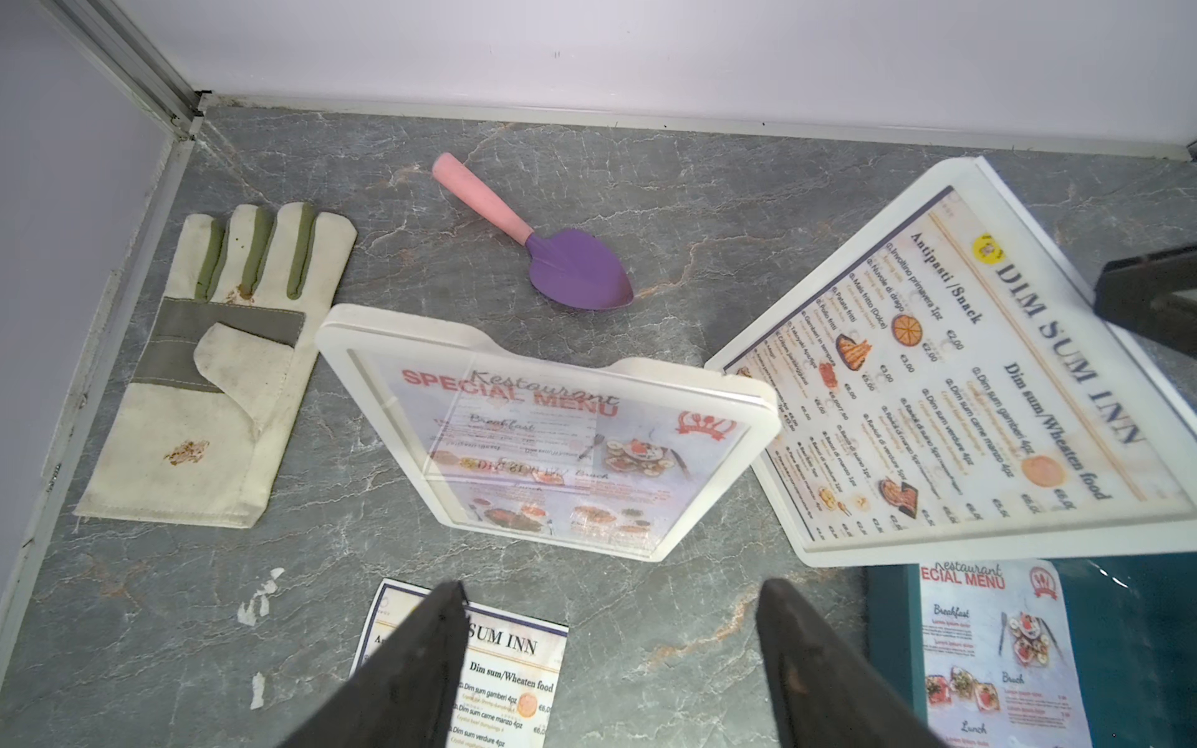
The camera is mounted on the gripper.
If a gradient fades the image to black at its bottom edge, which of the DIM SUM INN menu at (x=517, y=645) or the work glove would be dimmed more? the DIM SUM INN menu
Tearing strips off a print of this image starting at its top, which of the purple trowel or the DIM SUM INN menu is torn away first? the purple trowel
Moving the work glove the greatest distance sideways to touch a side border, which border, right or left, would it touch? right
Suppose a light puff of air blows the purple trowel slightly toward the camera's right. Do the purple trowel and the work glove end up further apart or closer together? further apart
